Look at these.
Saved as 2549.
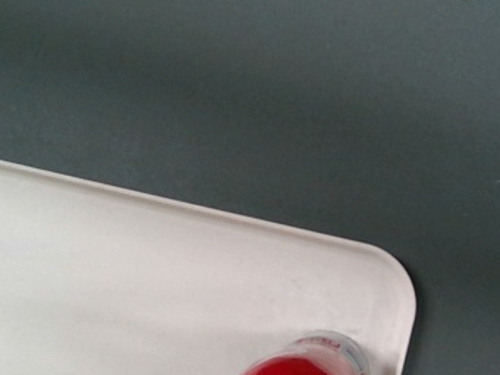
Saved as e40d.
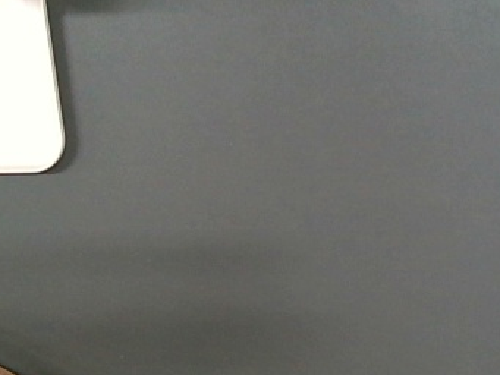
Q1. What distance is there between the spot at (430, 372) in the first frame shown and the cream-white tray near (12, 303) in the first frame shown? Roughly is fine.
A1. 10 inches

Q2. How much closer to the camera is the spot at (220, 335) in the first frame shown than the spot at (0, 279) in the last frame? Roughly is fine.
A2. 10 inches

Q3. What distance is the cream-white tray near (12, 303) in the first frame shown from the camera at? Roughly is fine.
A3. 15 inches

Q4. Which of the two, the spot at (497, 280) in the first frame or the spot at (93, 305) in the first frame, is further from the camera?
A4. the spot at (93, 305) in the first frame

